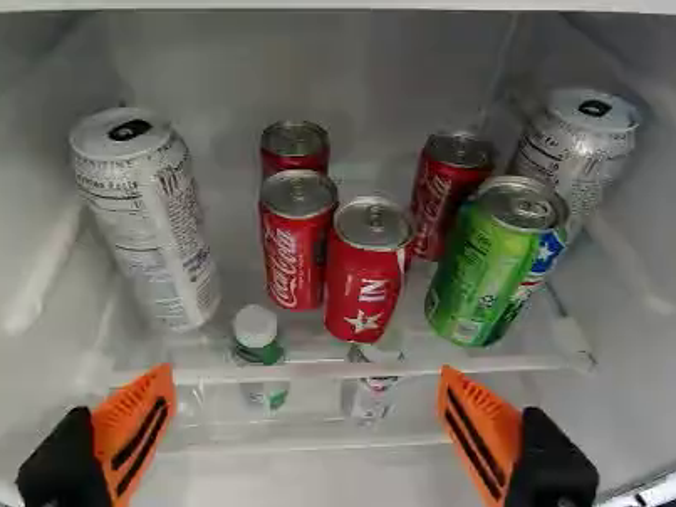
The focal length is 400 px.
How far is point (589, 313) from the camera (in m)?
0.311
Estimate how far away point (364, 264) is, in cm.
25.2
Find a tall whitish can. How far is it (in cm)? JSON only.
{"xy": [153, 230], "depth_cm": 24.0}
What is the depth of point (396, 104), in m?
0.427
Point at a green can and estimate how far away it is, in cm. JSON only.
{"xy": [478, 274], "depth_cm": 25.8}
